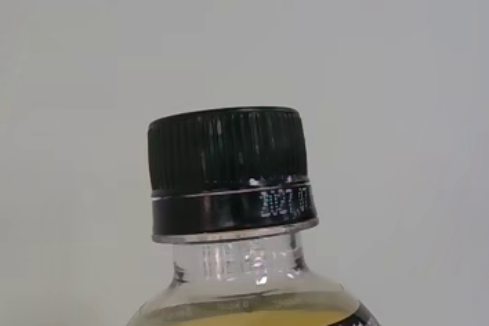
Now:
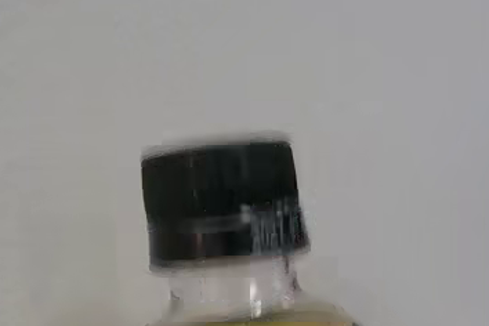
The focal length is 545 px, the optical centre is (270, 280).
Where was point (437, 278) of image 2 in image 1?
[385, 317]
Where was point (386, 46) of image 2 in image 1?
[347, 107]
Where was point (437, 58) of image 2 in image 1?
[395, 117]
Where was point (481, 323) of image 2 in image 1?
out of view
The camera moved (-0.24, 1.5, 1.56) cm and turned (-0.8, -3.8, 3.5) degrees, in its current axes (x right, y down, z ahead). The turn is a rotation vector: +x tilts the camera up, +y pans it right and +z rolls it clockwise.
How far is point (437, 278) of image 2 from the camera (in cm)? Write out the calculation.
In image 1: (385, 317)
Lens distortion: small
Corrected for the turn = (385, 317) rotated by (0.8, 3.8, -3.5) degrees = (425, 302)
Shift in y = 302 − 278 = 24 px
Pixels from centre = 302 − 280 = 22 px
Depth = (focal length × move down − pixels from centre × move ahead) / shift = (545 × 1.5 − 22 × 1.56) / 24 = (817.5 − 34.32) / 24 = 783.18 / 24 = 32.6 cm
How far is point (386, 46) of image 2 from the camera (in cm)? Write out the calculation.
In image 1: (347, 107)
Lens distortion: small
Corrected for the turn = (347, 107) rotated by (0.8, 3.8, -3.5) degrees = (374, 91)
Shift in y = 91 − 46 = 45 px
Pixels from centre = 91 − 280 = -189 px
Depth = (focal length × move down − pixels from centre × move ahead) / shift = (545 × 1.5 − (-189) × 1.56) / 45 = (817.5 − (-294.84)) / 45 = 1112.34 / 45 = 24.7 cm
